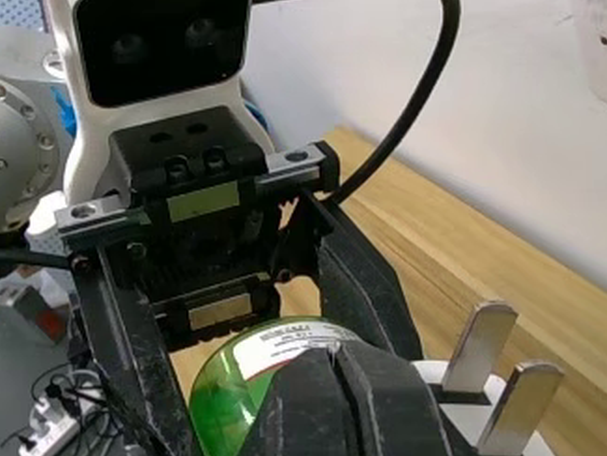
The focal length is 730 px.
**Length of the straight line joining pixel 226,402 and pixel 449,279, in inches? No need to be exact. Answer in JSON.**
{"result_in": 17}

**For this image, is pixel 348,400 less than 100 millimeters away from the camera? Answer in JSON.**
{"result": true}

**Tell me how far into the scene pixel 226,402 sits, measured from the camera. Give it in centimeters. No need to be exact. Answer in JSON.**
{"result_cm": 14}

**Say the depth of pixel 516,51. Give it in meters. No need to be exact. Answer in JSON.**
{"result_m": 0.44}

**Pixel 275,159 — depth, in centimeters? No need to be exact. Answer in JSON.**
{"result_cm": 20}

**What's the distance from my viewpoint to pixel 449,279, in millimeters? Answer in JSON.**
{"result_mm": 547}

